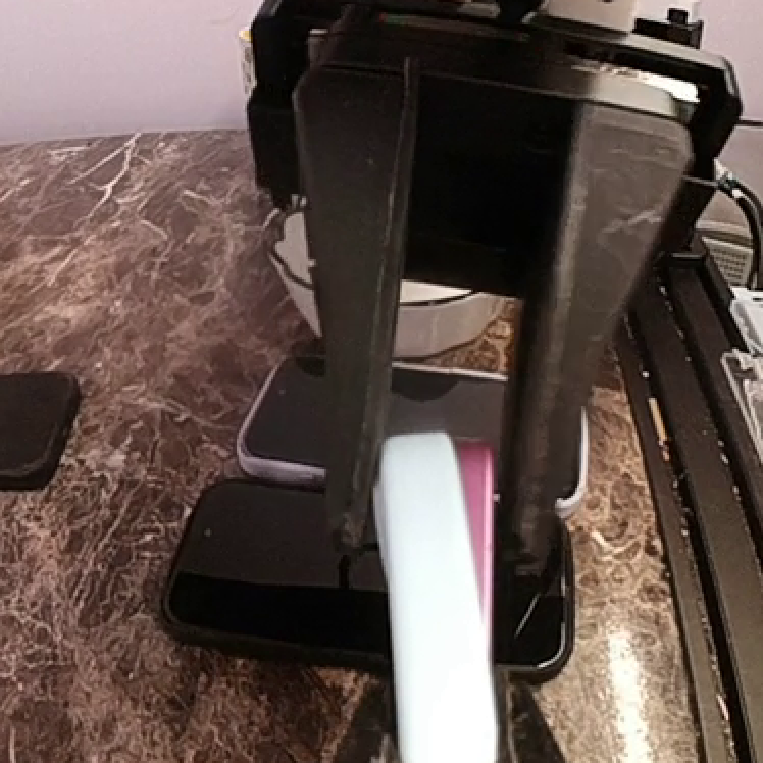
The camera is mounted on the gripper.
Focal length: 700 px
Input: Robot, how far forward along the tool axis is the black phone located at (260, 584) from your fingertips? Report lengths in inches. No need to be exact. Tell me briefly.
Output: Around 5 in forward.
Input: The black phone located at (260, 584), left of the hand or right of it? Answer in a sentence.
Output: The answer is left.
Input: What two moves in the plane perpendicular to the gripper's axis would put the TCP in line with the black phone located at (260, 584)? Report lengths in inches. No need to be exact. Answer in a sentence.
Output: It's 3 in left and 4 in down.
